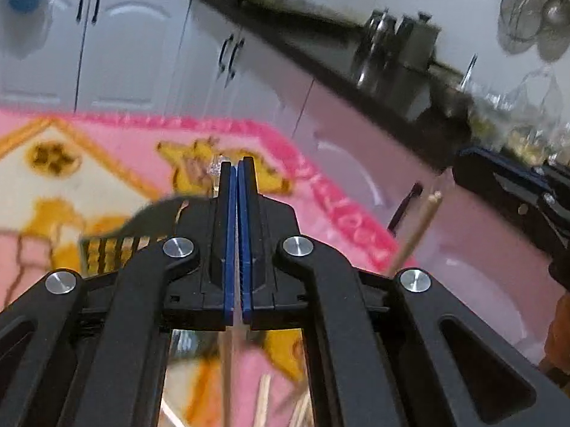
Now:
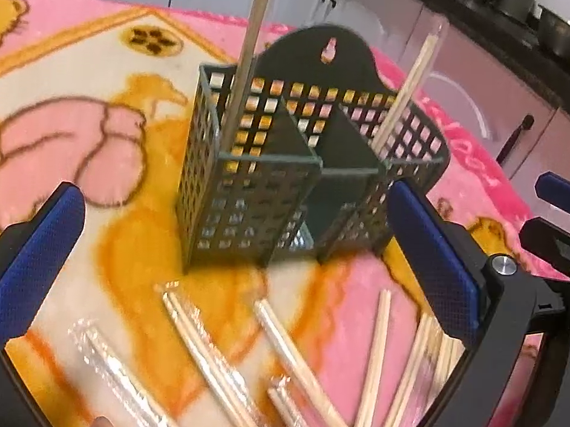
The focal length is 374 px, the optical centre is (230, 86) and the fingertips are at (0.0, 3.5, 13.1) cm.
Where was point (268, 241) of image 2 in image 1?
[161, 349]
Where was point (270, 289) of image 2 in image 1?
[166, 386]
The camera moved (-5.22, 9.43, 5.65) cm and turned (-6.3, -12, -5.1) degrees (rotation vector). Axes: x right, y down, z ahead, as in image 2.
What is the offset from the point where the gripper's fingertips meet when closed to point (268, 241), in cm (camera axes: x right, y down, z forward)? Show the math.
Same point in image 1: (161, 349)
Lens distortion: too large to triangulate
Depth by eye: about 23.9 cm
Right of the camera: about 2.6 cm
Down from the camera: about 10.6 cm
Offset = (right, down, depth) - fingertips = (2.6, 10.6, 23.9) - (0.0, 3.5, 13.1) = (2.6, 7.1, 10.8) cm
Is that point where the fingertips would close? no
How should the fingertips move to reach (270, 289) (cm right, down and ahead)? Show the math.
Same point in image 1: (166, 386)
Lens distortion: too large to triangulate
Depth by eye: about 23.5 cm
Right of the camera: about 2.8 cm
Down from the camera: about 14.3 cm
Offset = (right, down, depth) - fingertips = (2.8, 14.3, 23.5) - (0.0, 3.5, 13.1) = (2.8, 10.8, 10.4) cm
Is that point where the fingertips would close? no
